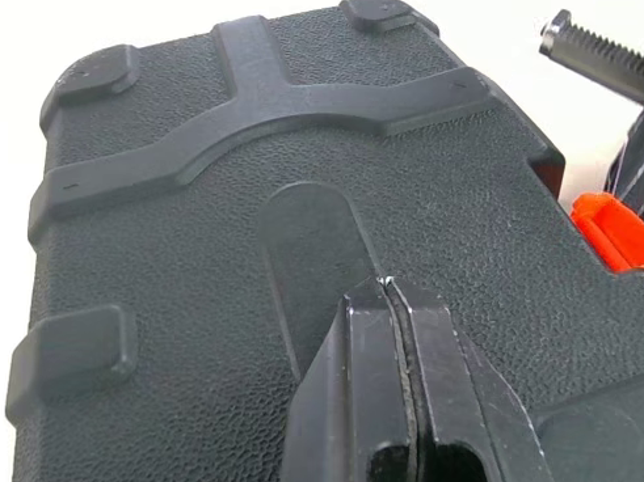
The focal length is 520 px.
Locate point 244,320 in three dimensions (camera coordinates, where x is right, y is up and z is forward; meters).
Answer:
(-0.017, -0.017, 0.113)

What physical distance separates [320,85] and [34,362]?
11.2cm

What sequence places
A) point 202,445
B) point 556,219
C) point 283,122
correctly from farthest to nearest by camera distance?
point 283,122
point 556,219
point 202,445

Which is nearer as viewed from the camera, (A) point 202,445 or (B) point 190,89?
(A) point 202,445

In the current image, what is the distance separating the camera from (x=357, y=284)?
4.54 inches

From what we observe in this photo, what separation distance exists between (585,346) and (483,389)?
0.150ft

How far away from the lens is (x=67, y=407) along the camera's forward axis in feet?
0.344

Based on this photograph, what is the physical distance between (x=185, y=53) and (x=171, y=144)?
6.0 cm

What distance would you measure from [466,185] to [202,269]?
0.070m

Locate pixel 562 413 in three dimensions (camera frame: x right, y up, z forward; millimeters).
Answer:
(44, -31, 90)

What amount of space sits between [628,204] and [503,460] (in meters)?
0.107

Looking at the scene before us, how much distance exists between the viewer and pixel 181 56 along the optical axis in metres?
0.194

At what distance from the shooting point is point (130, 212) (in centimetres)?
13.9

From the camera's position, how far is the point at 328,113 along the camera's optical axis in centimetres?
15.4

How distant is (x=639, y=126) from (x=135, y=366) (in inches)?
5.79

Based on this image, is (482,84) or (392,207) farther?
(482,84)

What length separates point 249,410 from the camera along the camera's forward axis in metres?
0.099

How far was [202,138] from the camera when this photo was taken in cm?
15.3

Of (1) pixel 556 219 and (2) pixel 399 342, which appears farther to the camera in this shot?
(1) pixel 556 219

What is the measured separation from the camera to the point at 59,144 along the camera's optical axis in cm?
16.9

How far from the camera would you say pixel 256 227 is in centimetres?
13.0

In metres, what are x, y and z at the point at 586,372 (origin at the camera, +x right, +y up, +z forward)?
(0.051, -0.026, 0.096)

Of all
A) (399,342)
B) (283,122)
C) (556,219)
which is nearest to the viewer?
(399,342)
